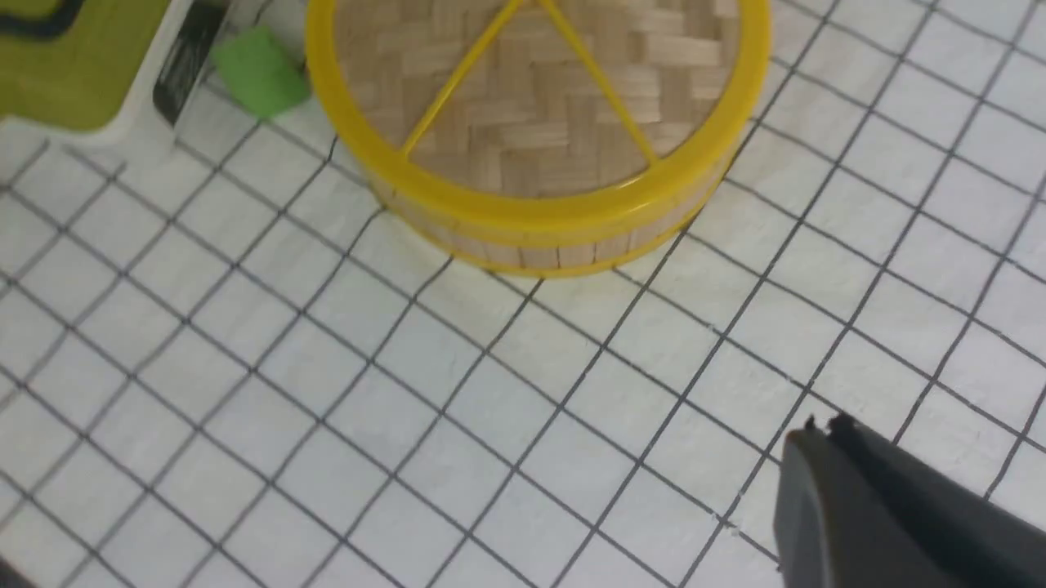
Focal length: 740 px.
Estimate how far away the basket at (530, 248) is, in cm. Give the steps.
True size ≈ 18.6 cm
Edge pixels: (340, 138), (741, 138)
Size in pixels = 741 - 340 = 401 px
Depth = focal length · true size / size in pixels = 740 · 18.6 / 401 = 34.3 cm
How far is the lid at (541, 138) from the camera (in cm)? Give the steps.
True size ≈ 18.5 cm
Edge pixels: (341, 138), (740, 138)
Size in pixels = 740 - 341 = 399 px
Depth = focal length · true size / size in pixels = 740 · 18.5 / 399 = 34.3 cm
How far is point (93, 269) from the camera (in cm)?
41.6
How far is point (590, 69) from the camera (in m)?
0.34
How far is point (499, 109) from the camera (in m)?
0.34
